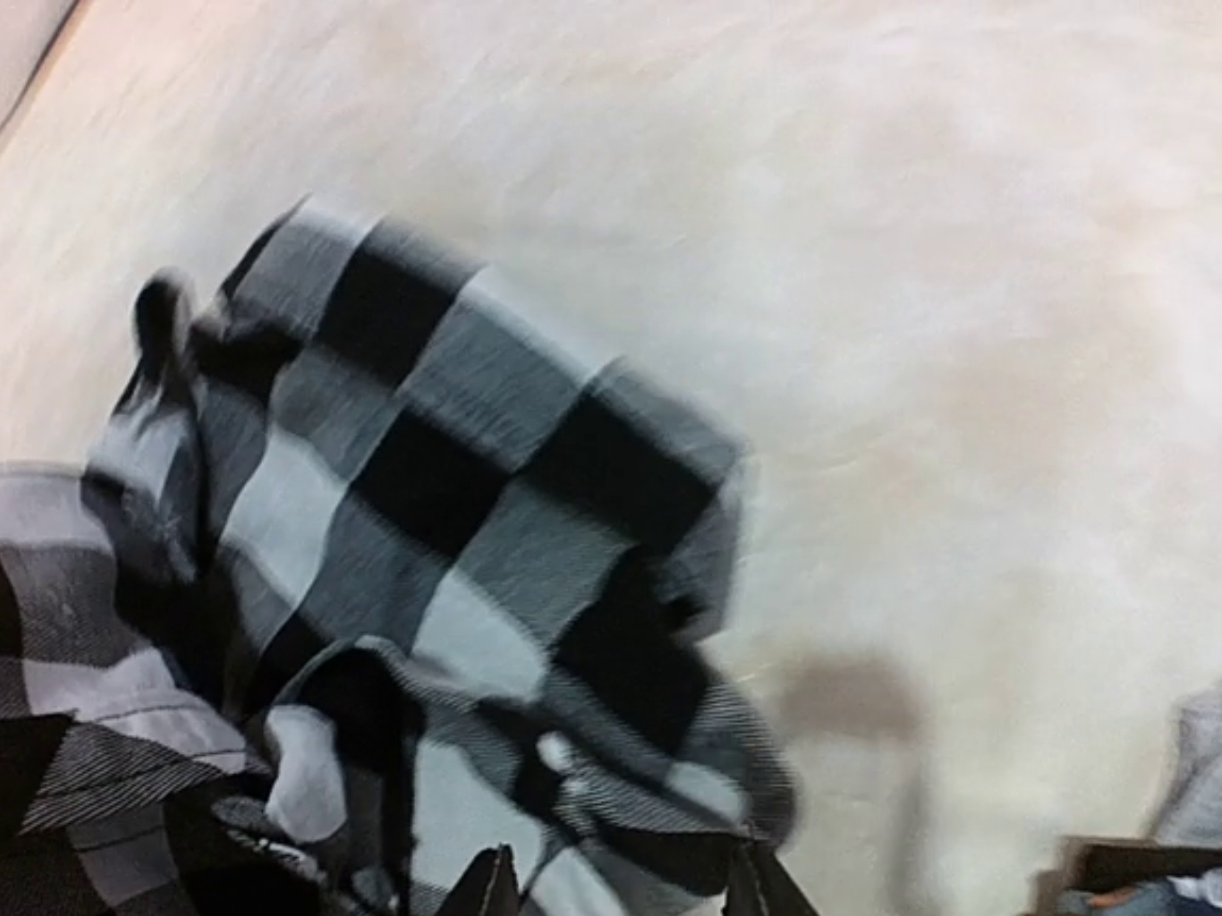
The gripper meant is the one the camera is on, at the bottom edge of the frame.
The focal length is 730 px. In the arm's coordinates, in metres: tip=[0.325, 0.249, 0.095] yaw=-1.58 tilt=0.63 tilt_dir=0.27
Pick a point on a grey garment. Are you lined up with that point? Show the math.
Grey garment: at (1220, 764)
Going straight down, the gripper lands at: (662, 813)
Error right in the image ≈ 0.137 m
Error up in the image ≈ -0.008 m (measured in the arm's xy plane; from this camera angle, the point appears above the landing spot)
Image right, in the arm's axes = (cos(yaw), sin(yaw)) = (cos(-1.58), sin(-1.58)) = (-0.009, -1.000)
Image up, in the arm's axes = (-sin(yaw), cos(yaw)) = (1.000, -0.009)
Move = error right × image right + error up × image up = 0.137 × (-0.009, -1.000) + (-0.008) × (1.000, -0.009) = (-0.009, -0.137) m
Target = tip + move = (0.325, 0.249) + (-0.009, -0.137) = (0.316, 0.112) m
Length of the move = √((-0.009)² + (-0.137)²) = 0.137 m
Lined up (within 0.02 m)? 0.137 ≥ 0.02, so no
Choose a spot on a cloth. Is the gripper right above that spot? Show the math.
Cloth: at (377, 521)
Going straight down, the gripper lands at: (662, 813)
Error right in the image ≈ -0.079 m
Error up in the image ≈ 0.064 m
Image right, in the arm's axes = (cos(yaw), sin(yaw)) = (cos(-1.58), sin(-1.58)) = (-0.009, -1.000)
Image up, in the arm's axes = (-sin(yaw), cos(yaw)) = (1.000, -0.009)
Move = error right × image right + error up × image up = -0.079 × (-0.009, -1.000) + 0.064 × (1.000, -0.009) = (0.065, 0.078) m
Target = tip + move = (0.325, 0.249) + (0.065, 0.078) = (0.390, 0.327) m
Length of the move = √(0.065² + 0.078²) = 0.102 m
Lined up (within 0.02 m)? 0.102 ≥ 0.02, so no
